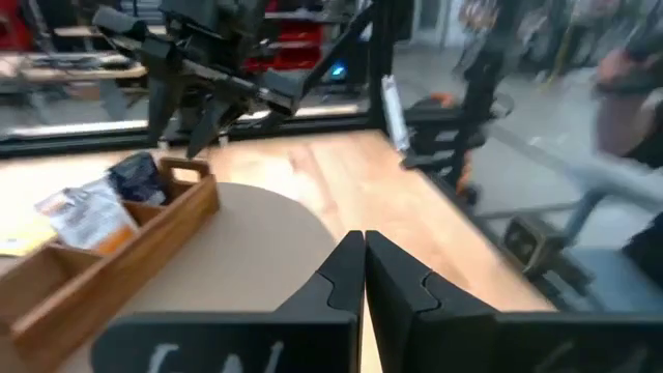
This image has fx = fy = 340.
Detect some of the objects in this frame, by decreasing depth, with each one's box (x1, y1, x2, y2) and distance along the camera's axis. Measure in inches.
1. yellow packet: [0, 212, 57, 257]; 15.2 in
2. black snack bag: [108, 152, 167, 205]; 14.9 in
3. round beige mat: [60, 183, 336, 373]; 14.6 in
4. yellow packet: [35, 178, 138, 254]; 12.6 in
5. wooden box: [0, 159, 220, 373]; 9.6 in

